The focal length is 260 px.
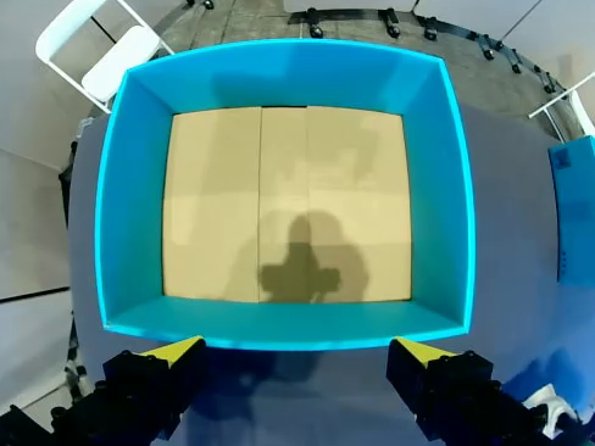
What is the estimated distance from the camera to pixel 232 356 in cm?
32.9

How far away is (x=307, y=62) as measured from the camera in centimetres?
25.3

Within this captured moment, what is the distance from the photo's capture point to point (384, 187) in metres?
0.34

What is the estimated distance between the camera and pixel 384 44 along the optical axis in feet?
4.06

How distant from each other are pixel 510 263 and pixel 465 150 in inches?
11.18

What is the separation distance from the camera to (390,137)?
34.9 cm

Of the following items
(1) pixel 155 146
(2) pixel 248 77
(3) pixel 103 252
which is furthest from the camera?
(1) pixel 155 146

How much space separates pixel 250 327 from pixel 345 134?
10.99 inches

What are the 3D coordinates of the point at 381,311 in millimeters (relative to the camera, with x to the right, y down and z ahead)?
(99, 103, 281)

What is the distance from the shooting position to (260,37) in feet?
3.95

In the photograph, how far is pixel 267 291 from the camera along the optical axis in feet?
1.09

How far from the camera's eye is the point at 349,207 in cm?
34.1

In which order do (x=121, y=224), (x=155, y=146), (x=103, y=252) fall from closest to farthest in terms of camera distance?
(x=103, y=252) < (x=121, y=224) < (x=155, y=146)

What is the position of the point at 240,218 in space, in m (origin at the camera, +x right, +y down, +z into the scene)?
(-0.076, -0.006, 0.340)

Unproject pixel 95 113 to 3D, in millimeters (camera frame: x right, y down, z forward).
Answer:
(-1258, -719, 1142)

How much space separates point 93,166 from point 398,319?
0.53 m

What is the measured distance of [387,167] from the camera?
0.35 metres

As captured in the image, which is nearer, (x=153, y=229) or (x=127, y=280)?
(x=127, y=280)

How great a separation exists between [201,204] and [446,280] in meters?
0.32

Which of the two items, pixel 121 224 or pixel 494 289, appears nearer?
pixel 121 224

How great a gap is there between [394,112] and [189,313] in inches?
15.49

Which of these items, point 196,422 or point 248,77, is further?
point 196,422

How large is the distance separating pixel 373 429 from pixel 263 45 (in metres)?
0.56
